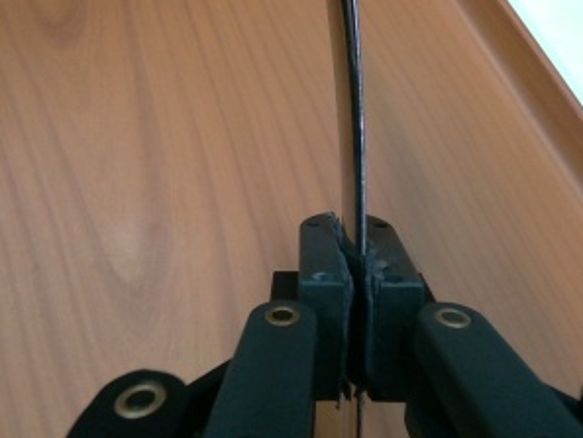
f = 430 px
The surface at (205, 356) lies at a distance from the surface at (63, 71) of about 4 in.
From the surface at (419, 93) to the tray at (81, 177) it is 4 in.
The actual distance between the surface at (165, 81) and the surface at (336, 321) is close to 4 in.
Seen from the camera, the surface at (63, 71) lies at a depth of 6 in.
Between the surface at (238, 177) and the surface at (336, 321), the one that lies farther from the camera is the surface at (238, 177).
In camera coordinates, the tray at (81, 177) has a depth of 5 in.
